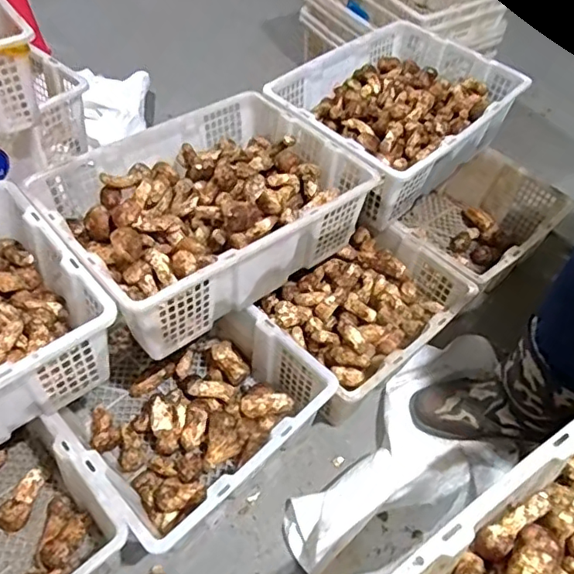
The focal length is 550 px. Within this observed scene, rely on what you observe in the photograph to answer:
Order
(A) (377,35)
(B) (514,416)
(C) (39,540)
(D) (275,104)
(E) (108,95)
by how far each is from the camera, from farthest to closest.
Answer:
1. (E) (108,95)
2. (A) (377,35)
3. (D) (275,104)
4. (B) (514,416)
5. (C) (39,540)

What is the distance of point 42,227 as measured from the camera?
0.808 m

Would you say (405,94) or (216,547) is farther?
(405,94)

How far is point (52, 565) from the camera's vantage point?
749mm

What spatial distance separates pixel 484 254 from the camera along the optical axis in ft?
3.998

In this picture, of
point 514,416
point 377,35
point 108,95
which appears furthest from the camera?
point 108,95

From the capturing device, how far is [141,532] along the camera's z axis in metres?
0.698

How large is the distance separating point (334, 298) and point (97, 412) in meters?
0.453

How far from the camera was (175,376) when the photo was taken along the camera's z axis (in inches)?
39.50

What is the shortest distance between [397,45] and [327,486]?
3.228 feet

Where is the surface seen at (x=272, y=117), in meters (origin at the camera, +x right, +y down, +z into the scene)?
(-0.027, -0.319, 1.038)

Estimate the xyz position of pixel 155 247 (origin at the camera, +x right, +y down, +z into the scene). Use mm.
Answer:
(-212, -63, 892)

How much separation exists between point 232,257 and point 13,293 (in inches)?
13.64

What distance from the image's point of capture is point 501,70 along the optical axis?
1156 millimetres

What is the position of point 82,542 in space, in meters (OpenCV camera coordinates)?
(-0.297, 0.371, 0.800)

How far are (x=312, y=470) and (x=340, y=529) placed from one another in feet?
0.419

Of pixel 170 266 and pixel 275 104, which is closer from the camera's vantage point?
pixel 170 266

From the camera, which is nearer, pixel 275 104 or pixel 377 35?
pixel 275 104

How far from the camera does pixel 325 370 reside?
0.864 m

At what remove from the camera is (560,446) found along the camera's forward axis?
565 mm

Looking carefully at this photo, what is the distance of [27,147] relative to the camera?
103.3cm

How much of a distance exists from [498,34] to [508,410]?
1.032 meters

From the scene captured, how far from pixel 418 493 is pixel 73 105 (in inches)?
36.89
